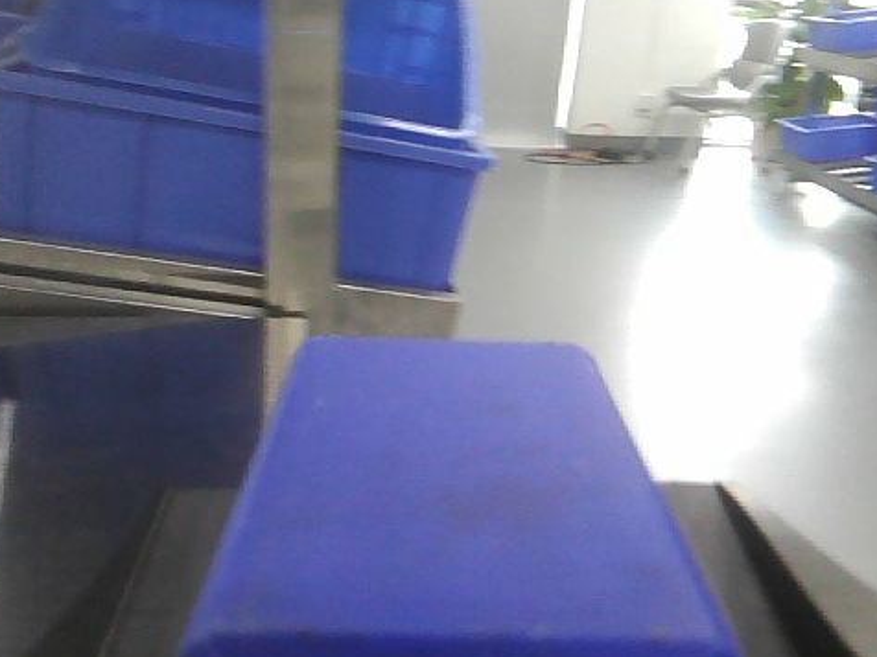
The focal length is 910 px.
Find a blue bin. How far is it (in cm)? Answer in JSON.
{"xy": [454, 582], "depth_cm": 7.5}
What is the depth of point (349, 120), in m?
0.861
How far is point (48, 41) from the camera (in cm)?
85.7
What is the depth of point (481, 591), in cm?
7.4
